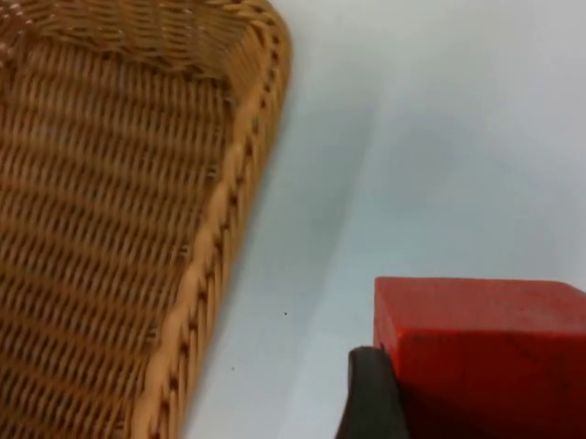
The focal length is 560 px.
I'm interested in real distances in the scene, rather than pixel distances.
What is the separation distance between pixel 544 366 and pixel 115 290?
25.3cm

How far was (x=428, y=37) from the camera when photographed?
1.115 ft

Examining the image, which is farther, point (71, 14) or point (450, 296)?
point (71, 14)

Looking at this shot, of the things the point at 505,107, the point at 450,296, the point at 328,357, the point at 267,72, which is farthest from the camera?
the point at 505,107

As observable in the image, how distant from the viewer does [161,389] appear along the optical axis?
24.8cm

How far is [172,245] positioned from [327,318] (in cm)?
9.6

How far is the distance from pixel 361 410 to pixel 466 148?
0.868ft

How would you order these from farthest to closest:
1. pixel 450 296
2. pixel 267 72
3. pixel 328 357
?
pixel 328 357
pixel 267 72
pixel 450 296

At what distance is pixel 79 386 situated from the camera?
11.85 inches

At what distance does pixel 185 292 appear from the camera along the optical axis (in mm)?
272

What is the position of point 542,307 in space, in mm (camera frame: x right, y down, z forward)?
(51, 18, 117)

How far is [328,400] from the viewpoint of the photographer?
30.7 cm

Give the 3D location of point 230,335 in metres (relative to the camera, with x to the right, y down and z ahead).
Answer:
(-0.035, 0.065, 0.314)

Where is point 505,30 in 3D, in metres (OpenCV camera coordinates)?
(0.125, -0.112, 0.339)

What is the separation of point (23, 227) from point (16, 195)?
2.0 cm

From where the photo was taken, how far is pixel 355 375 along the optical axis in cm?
10.2

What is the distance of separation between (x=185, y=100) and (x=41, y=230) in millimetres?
108

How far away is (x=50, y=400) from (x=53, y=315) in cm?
4.5

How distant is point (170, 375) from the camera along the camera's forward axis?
25.0 centimetres

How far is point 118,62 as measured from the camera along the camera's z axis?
1.085 feet

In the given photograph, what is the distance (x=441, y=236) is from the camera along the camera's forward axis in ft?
1.051

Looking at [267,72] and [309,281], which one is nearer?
[267,72]

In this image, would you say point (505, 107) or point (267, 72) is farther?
point (505, 107)
